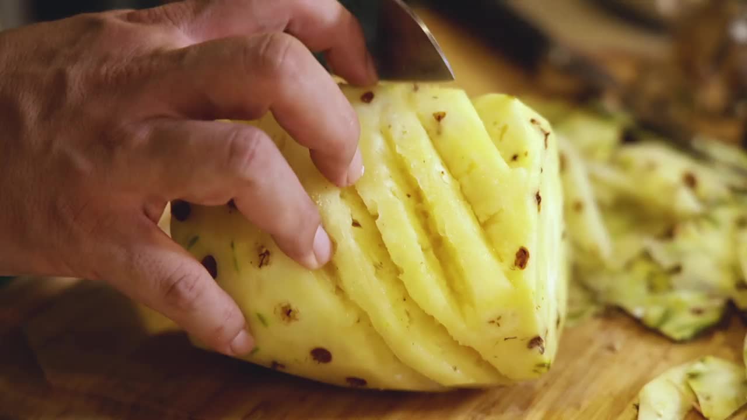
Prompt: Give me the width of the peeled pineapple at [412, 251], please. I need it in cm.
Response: Just about 12.1 cm.

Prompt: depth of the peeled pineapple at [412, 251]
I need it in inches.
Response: I'd estimate 16.4 in.

